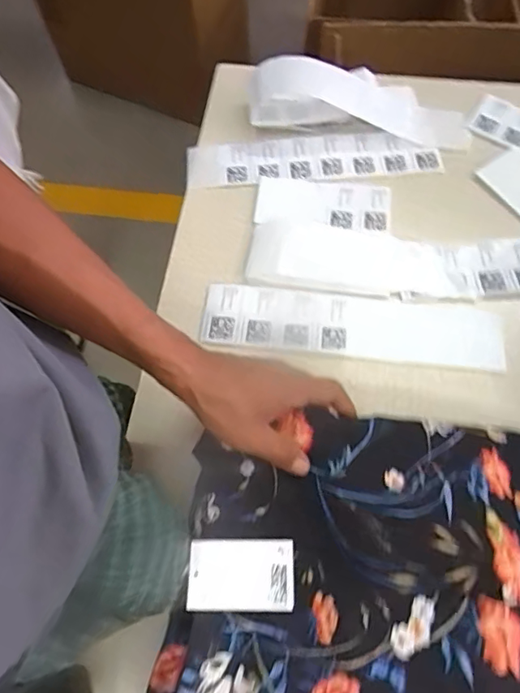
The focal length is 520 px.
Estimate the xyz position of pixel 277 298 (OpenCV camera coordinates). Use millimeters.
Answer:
(19, -50, 533)

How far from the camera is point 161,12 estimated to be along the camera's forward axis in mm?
1304

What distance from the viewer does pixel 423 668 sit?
36.0cm

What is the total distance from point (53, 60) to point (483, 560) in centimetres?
183.8

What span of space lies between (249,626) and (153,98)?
1566 millimetres

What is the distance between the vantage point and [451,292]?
527mm

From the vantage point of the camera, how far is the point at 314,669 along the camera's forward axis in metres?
0.364

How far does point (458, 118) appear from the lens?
0.627m

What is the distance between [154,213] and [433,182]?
3.319 ft

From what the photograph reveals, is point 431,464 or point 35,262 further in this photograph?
point 431,464

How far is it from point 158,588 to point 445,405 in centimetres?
29.9

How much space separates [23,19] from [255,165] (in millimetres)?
1468

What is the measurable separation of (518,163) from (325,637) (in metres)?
0.534

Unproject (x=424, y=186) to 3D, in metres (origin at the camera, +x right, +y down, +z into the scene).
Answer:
(0.192, -0.187, 0.591)

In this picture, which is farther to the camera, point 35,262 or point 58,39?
point 58,39

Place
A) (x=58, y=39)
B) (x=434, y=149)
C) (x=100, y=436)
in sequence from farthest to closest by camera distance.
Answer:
(x=58, y=39), (x=434, y=149), (x=100, y=436)

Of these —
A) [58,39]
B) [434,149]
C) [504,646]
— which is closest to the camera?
[504,646]

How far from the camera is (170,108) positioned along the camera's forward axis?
1.560 metres

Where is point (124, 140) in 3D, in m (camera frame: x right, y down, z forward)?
(-0.453, -0.689, 1.705)

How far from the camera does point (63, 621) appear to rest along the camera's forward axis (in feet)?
1.132

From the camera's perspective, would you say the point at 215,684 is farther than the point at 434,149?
No

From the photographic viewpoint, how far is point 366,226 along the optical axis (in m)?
0.558

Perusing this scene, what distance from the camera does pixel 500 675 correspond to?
0.355 meters
